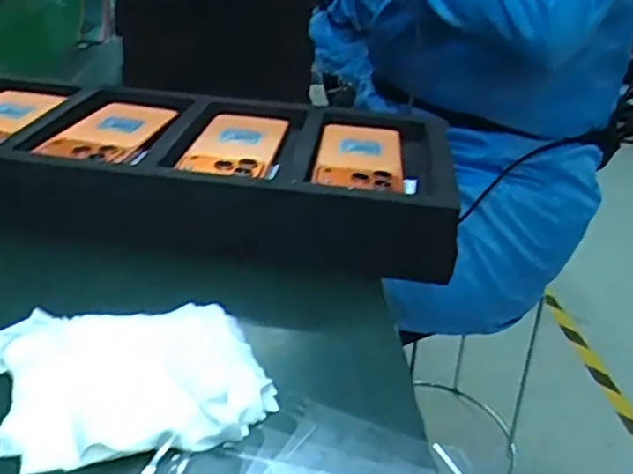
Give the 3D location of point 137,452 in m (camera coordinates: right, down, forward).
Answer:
(-0.091, 0.110, 0.342)

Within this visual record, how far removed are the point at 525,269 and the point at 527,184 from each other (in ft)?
0.418

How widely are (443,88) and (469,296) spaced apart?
0.288 metres

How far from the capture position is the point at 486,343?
1375 mm

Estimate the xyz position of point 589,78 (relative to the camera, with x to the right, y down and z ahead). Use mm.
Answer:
(355, -206, 875)

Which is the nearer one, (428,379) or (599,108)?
(599,108)

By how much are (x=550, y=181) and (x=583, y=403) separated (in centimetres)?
67.5

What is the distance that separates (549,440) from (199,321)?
111.0 centimetres

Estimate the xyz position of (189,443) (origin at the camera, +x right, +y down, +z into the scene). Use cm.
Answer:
(-6.6, 10.7, 34.9)

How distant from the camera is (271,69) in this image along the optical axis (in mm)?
795

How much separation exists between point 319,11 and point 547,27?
4.401ft

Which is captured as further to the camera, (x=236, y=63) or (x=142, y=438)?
(x=236, y=63)

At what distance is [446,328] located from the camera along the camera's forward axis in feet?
3.068

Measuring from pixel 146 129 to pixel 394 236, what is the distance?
0.918ft

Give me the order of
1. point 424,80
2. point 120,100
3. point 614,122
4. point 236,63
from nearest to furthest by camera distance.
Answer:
point 120,100
point 236,63
point 424,80
point 614,122

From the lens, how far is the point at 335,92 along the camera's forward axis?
1.625 m

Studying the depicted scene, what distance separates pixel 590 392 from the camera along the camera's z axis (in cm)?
141.3

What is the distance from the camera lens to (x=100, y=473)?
1.091ft

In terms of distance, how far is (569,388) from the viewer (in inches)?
54.90

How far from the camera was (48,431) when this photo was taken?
0.343 metres

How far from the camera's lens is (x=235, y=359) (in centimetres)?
40.7

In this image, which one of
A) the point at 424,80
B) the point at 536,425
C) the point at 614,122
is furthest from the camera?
the point at 536,425

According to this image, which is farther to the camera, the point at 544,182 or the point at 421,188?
the point at 544,182
